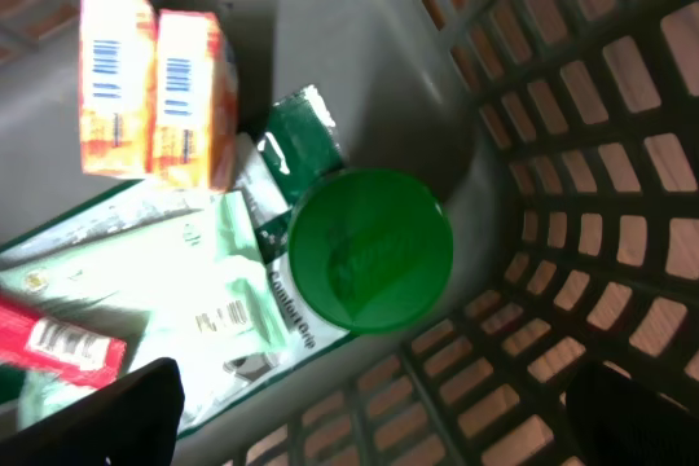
<question>If this photo were mirrored top-to-bottom, would the barcode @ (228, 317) appear on the right or left of the green lid?</question>
<answer>left</answer>
<question>Working right-to-left across the frame, which of the green lid and the barcode gets handled last, the green lid or the barcode?</question>
<answer>the barcode</answer>
<question>Scanning the photo bottom row first and moving up, which gets encountered earlier, the barcode or the green lid?</question>
<answer>the barcode</answer>
<question>If you crop this photo a little at a time from the bottom edge, which of the barcode or the green lid gets cut off first?</question>
<answer>the barcode</answer>
